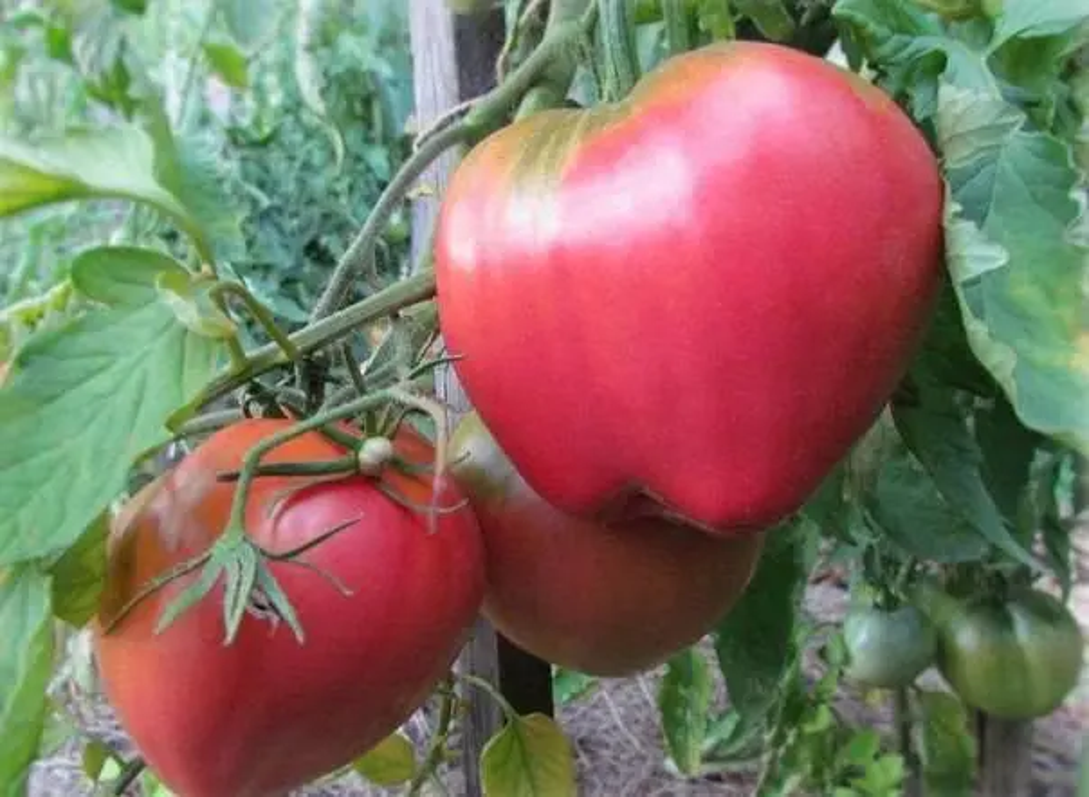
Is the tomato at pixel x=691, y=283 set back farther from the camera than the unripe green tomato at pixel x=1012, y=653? No.
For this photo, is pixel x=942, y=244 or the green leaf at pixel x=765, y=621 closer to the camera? Pixel x=942, y=244.
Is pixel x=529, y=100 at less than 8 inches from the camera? No.
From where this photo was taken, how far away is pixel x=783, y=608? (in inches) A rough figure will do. 22 inches.
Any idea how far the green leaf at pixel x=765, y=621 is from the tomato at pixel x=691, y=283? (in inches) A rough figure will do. 8 inches.
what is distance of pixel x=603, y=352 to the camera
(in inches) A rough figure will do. 15 inches.
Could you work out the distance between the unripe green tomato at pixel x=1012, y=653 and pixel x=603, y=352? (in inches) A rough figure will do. 23 inches.
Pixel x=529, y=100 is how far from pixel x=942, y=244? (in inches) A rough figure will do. 5 inches.
